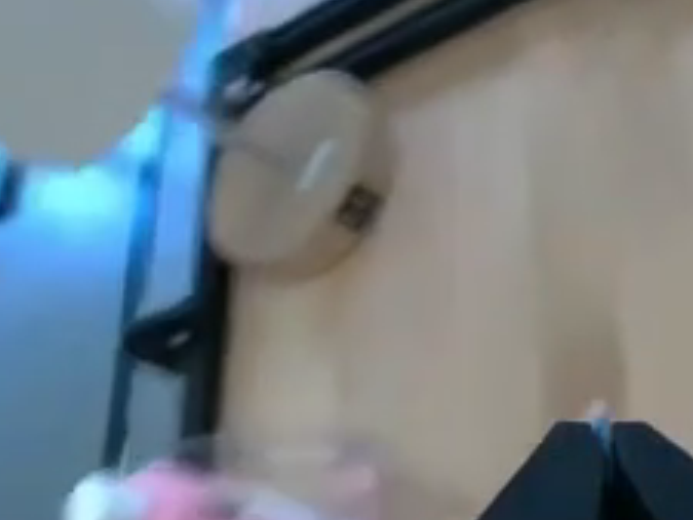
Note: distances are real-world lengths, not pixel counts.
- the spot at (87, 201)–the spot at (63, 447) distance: 676 millimeters
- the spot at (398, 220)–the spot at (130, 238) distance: 1914 millimeters
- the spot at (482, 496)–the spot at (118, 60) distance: 283 millimeters
